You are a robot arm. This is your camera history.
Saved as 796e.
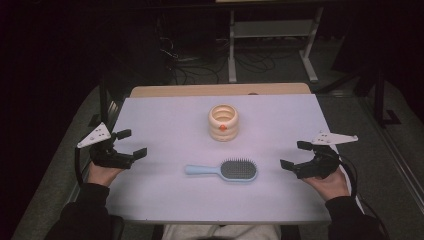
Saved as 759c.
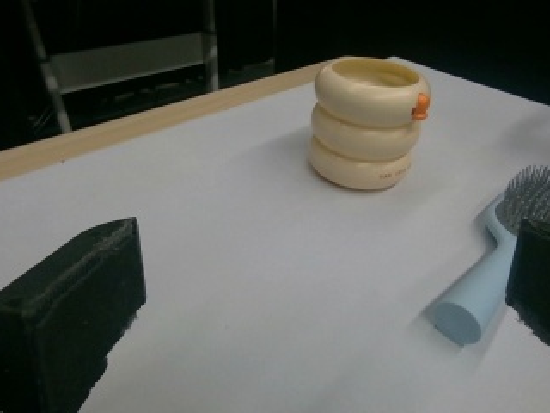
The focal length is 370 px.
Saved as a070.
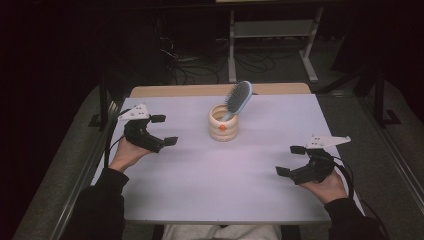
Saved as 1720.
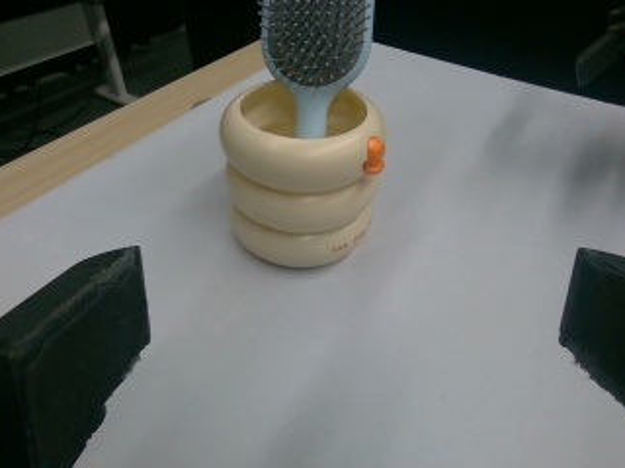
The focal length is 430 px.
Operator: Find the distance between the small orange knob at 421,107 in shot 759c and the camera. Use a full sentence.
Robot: The range from the camera to the small orange knob at 421,107 in shot 759c is 301 millimeters.
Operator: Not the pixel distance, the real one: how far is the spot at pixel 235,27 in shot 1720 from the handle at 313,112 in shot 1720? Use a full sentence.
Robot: Measured in 3D, the distance from the spot at pixel 235,27 in shot 1720 to the handle at 313,112 in shot 1720 is 1568 millimeters.
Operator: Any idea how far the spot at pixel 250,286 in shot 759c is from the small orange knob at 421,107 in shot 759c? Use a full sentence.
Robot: In the real scene, the spot at pixel 250,286 in shot 759c and the small orange knob at 421,107 in shot 759c are separated by 198 millimeters, point to point.
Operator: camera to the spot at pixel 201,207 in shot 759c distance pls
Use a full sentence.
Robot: The picture puts the spot at pixel 201,207 in shot 759c at a depth of 327 millimeters.
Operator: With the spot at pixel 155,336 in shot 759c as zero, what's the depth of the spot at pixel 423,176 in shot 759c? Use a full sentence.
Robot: The spot at pixel 423,176 in shot 759c is farther from the camera than the spot at pixel 155,336 in shot 759c by 160 millimeters.
